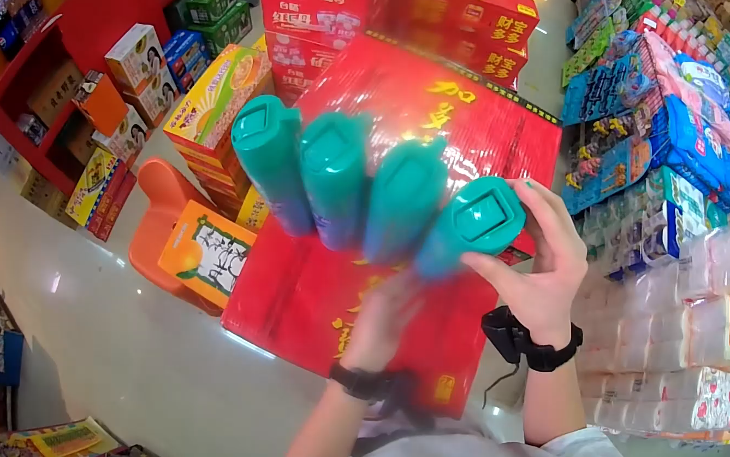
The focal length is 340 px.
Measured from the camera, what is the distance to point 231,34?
1750 millimetres

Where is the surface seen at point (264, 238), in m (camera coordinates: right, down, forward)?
(-0.162, 0.017, 0.525)

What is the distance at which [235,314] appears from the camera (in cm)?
48.7

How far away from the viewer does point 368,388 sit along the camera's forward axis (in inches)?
14.73

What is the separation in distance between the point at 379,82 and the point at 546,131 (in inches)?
11.19

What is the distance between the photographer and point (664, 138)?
895mm

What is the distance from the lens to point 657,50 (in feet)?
3.393

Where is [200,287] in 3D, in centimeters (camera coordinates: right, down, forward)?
(-42.7, 15.4, 78.1)

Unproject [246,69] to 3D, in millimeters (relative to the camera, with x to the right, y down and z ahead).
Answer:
(-357, -442, 847)

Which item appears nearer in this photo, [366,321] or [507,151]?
[366,321]

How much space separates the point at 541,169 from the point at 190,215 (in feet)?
2.752

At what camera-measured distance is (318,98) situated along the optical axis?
1.578 ft

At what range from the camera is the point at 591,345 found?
0.933 m

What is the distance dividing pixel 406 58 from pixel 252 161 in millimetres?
345

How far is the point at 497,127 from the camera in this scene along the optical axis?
0.478 meters

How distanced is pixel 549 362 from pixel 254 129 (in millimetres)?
344

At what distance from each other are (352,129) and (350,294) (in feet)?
0.817

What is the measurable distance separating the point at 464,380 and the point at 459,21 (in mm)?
776

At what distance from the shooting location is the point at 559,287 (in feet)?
0.755
